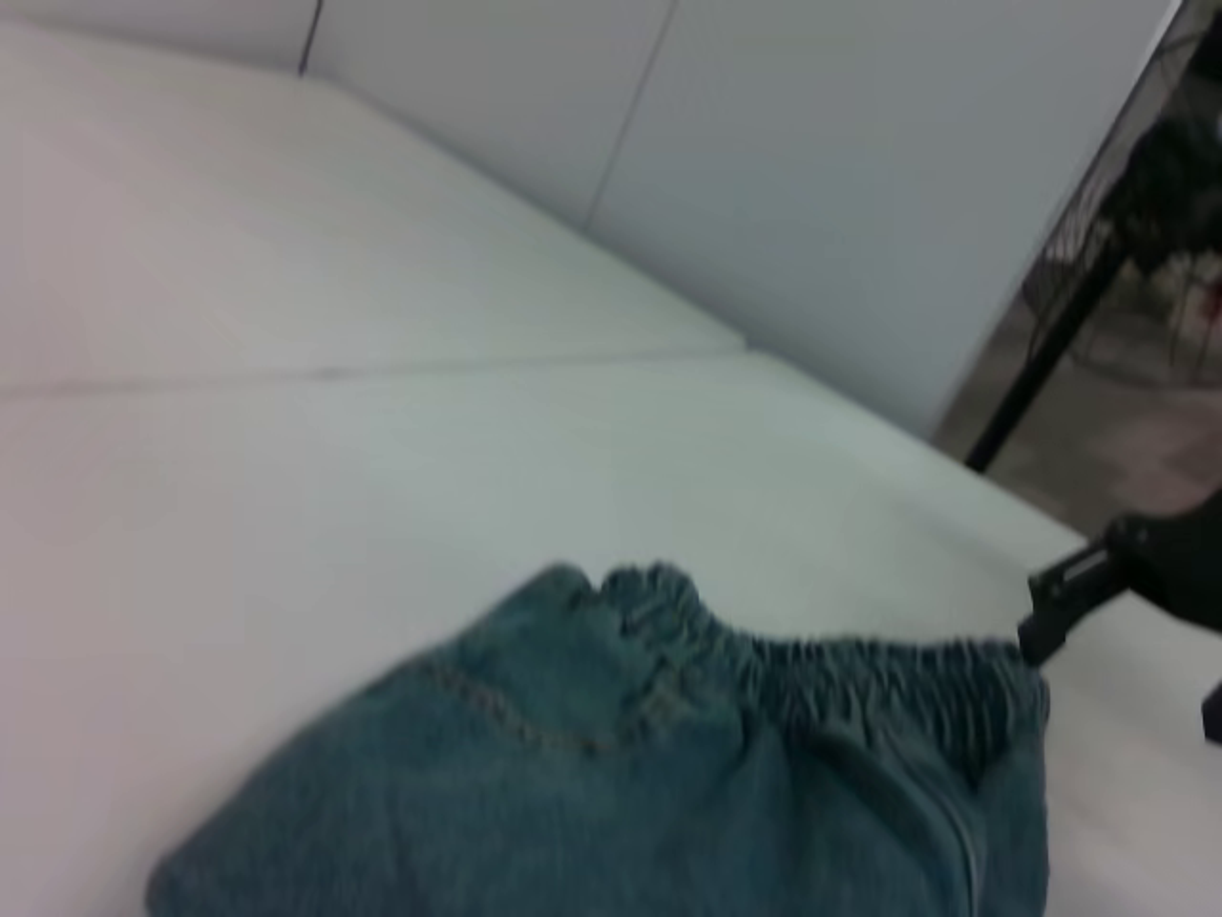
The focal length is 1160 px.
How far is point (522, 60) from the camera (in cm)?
110.8
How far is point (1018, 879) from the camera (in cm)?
40.5
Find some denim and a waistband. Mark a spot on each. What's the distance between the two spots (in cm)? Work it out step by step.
Denim: at (604, 753), depth ≈ 36.7 cm
Waistband: at (969, 692), depth ≈ 46.7 cm
Offset in the image plane ≈ 14.6 cm
Depth offset = 46.7 − 36.7 = 10.0 cm
Distance = √(offset in the image plane² + depth offset²) = √(14.6² + 10.0²) = 17.7 cm
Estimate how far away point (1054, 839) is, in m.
0.47
